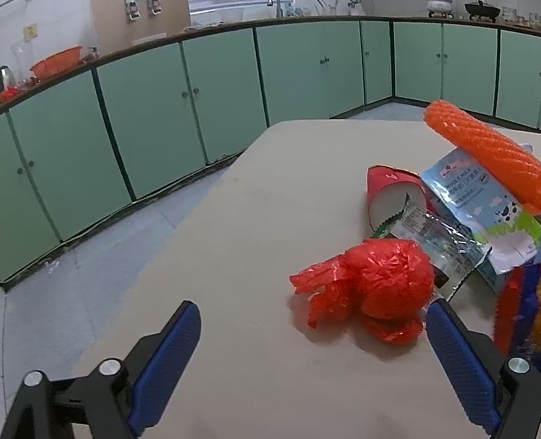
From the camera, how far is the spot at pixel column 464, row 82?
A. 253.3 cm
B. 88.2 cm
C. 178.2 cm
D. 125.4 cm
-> C.
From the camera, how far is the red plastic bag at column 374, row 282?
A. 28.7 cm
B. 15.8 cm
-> B.
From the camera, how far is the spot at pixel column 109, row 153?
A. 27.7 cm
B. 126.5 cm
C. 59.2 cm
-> B.
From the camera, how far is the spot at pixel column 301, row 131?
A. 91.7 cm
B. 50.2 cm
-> B.
